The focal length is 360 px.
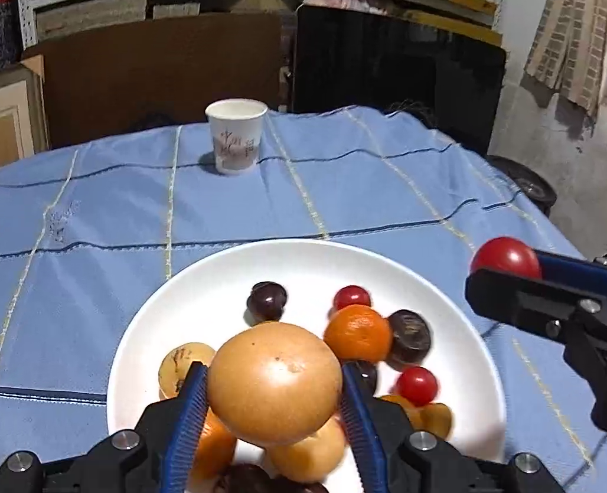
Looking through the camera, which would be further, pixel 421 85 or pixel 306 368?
pixel 421 85

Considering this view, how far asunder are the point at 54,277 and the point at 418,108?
141.8cm

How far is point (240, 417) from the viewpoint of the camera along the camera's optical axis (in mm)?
95

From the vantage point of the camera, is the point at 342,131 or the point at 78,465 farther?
the point at 342,131

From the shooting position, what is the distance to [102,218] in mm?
357

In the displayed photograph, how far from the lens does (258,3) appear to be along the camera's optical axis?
42.77 inches

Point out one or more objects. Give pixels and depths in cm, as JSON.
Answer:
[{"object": "blue checked tablecloth", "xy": [41, 260], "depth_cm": 29.7}, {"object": "wide white ceramic plate", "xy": [142, 354], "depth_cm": 20.8}, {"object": "large round tan-orange fruit", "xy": [271, 381], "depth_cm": 9.7}]

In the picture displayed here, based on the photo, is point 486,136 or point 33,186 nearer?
point 33,186

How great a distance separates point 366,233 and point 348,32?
1.028 meters

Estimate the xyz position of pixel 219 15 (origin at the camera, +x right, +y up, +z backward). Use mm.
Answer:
(-257, 783, -1016)

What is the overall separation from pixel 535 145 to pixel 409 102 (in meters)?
0.653

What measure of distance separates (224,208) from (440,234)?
0.247 meters

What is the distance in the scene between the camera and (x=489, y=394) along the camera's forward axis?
213mm

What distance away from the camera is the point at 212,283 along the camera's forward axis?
0.873ft

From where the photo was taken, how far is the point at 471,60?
4.262ft

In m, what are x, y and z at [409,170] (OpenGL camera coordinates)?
(0.155, 0.113, -0.510)

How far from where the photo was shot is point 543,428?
8.70 inches

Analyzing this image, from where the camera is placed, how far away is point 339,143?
1.796ft
